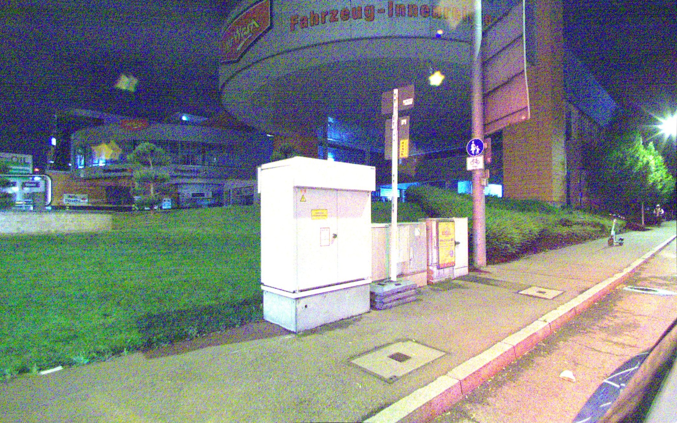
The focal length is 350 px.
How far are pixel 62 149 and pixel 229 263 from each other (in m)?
61.9

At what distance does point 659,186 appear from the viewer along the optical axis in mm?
27813

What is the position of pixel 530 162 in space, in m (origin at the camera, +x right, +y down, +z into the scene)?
(13.94, -3.06, 24.86)

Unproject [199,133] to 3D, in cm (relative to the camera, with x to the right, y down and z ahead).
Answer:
(-1879, -996, 4901)

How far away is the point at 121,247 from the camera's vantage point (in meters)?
5.98

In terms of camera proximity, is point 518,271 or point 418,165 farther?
point 418,165

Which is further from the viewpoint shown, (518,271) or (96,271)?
(518,271)

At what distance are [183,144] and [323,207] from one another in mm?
57653

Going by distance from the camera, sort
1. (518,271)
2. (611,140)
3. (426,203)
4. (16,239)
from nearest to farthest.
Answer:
1. (16,239)
2. (518,271)
3. (426,203)
4. (611,140)

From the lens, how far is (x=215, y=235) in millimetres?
7992

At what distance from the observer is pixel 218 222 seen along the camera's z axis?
10227mm

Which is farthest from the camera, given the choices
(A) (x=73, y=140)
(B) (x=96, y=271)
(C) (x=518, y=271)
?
(A) (x=73, y=140)

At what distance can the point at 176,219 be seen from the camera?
10853 mm

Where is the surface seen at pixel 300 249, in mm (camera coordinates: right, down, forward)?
(-370, 446, 3907)

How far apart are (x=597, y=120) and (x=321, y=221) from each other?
48.0 meters

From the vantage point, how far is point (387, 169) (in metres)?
52.6

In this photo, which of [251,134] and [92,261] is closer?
[92,261]

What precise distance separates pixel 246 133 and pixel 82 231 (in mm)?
48403

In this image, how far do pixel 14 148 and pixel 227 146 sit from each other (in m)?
28.6

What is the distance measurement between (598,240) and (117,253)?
17.7 metres

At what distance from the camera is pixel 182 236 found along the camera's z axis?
24.6 ft

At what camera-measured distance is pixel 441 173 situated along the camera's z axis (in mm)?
45830

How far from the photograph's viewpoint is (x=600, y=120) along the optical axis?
131 feet
